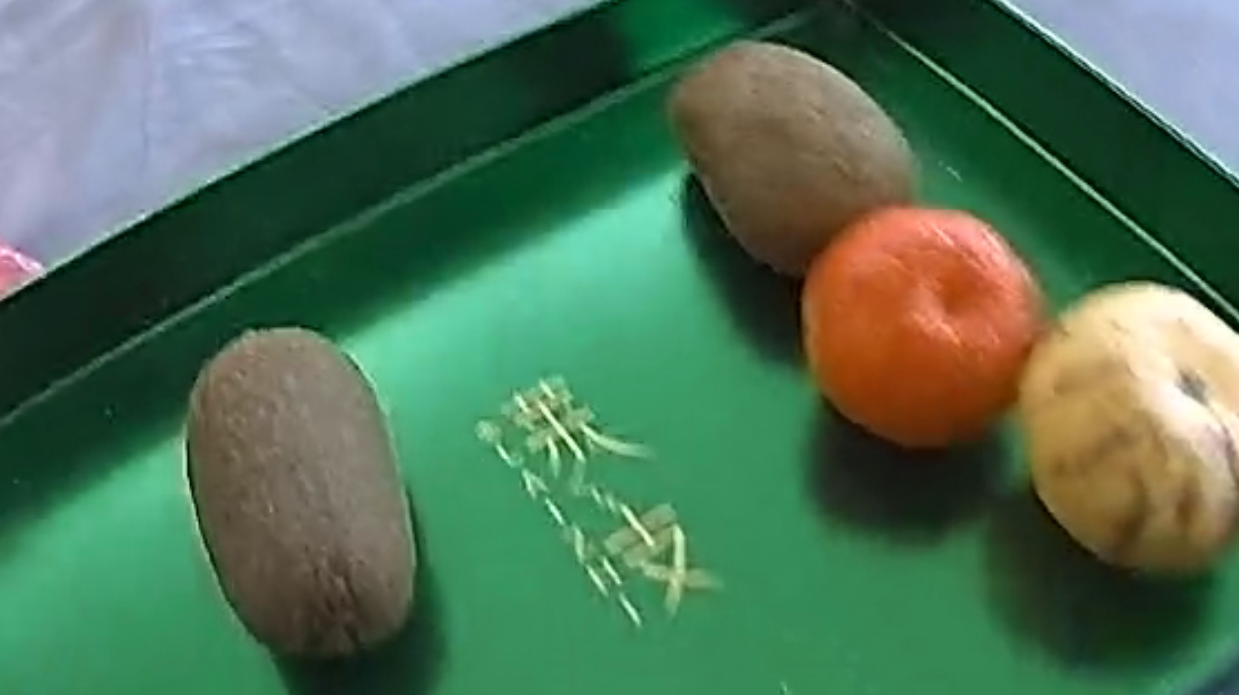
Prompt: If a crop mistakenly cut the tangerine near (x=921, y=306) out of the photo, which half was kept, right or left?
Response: left

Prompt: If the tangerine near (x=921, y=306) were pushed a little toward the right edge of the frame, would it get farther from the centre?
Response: yes

